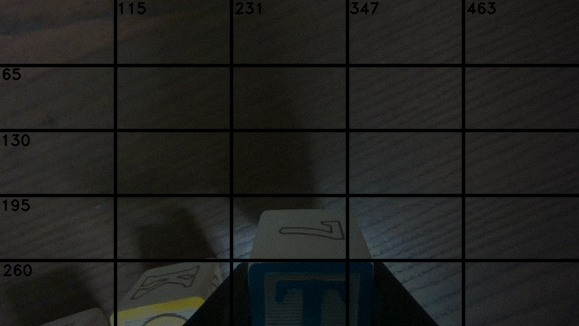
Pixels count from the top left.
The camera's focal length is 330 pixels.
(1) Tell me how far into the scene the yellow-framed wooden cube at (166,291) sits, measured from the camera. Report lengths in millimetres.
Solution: Approx. 112 millimetres.
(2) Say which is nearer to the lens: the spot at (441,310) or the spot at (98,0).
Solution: The spot at (98,0).
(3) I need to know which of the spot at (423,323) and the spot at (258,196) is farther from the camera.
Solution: The spot at (258,196).
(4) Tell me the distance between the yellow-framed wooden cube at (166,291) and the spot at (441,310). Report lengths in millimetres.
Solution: Approx. 116 millimetres.
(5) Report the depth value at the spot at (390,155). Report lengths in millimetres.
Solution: Approx. 133 millimetres.
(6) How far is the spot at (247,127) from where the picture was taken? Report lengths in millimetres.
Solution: Approx. 129 millimetres.
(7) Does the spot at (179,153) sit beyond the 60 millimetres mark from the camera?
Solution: Yes.
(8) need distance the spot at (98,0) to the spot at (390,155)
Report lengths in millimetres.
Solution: Approx. 123 millimetres.
